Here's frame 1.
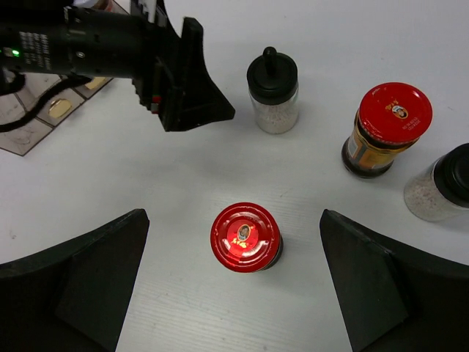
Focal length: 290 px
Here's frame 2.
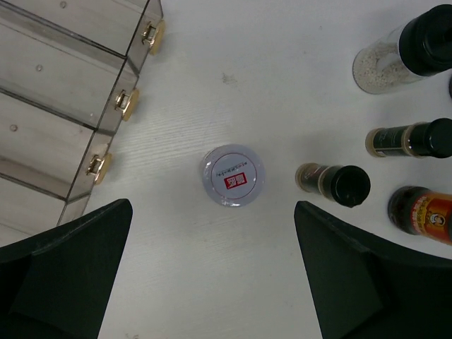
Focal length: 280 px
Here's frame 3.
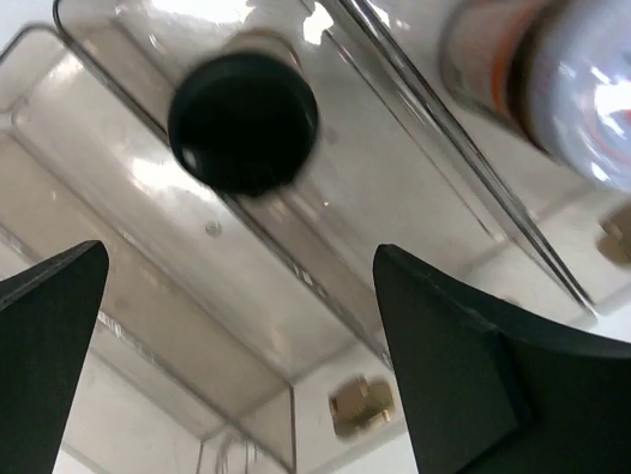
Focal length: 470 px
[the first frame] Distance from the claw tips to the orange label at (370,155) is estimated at 9.2 inches.
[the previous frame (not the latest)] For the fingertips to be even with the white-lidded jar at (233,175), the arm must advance 3.3 inches.
